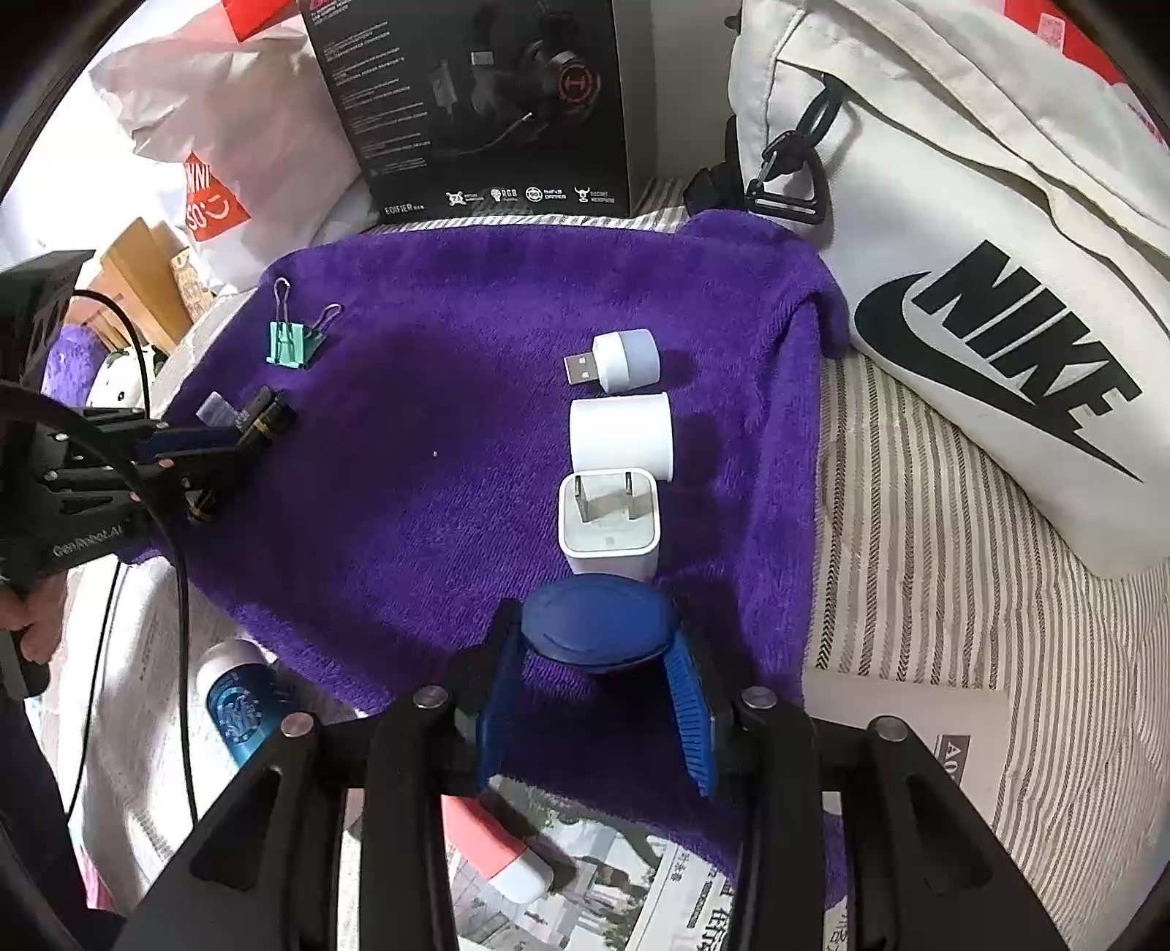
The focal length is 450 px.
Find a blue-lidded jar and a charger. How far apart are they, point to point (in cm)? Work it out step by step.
Blue-lidded jar: pixel (238, 685), depth ≈ 10.7 cm
Charger: pixel (607, 510), depth ≈ 12.2 cm
Gap across the image ≈ 13.9 cm
Depth gap = 12.2 - 10.7 = 1.5 cm
Distance = sqrt(gap across the image^2 + depth gap^2) = sqrt(13.9^2 + 1.5^2) = 14.0 cm
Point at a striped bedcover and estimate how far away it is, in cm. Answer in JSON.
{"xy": [944, 579], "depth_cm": 13.1}
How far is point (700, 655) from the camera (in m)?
0.091
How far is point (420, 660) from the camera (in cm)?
13.4
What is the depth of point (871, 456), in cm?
15.7
